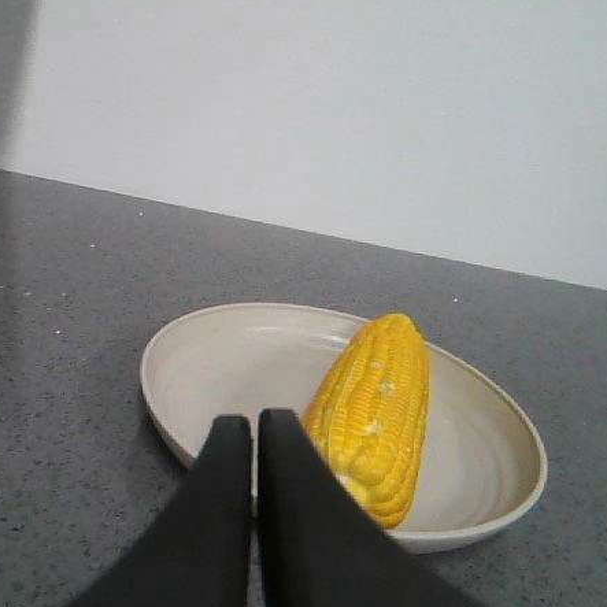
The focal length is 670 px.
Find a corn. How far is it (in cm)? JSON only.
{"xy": [377, 410], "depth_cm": 31.1}
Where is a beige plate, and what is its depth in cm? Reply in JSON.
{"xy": [225, 358], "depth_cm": 40.5}
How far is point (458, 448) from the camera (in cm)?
36.6
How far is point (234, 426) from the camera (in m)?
0.108
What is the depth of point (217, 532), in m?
0.079
